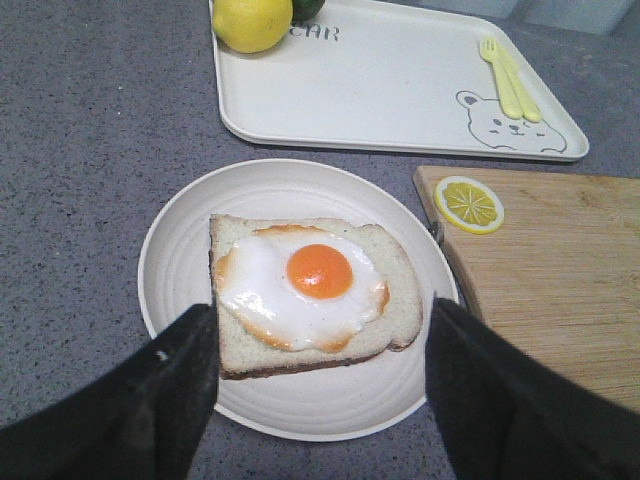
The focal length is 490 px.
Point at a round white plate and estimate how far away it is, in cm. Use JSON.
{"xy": [356, 400], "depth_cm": 28.1}
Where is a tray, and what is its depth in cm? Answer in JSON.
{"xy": [381, 75], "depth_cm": 52.2}
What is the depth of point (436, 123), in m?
0.486
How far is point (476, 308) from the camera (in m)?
0.337
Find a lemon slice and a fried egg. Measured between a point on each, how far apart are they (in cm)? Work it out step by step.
Lemon slice: pixel (465, 200), depth ≈ 39.5 cm
Fried egg: pixel (303, 289), depth ≈ 29.4 cm
Gap in the image plane ≈ 13.9 cm
Depth gap = 39.5 - 29.4 = 10.1 cm
Distance = √(gap in the image plane² + depth gap²) = √(13.9² + 10.1²) = 17.2 cm
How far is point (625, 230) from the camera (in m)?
0.426
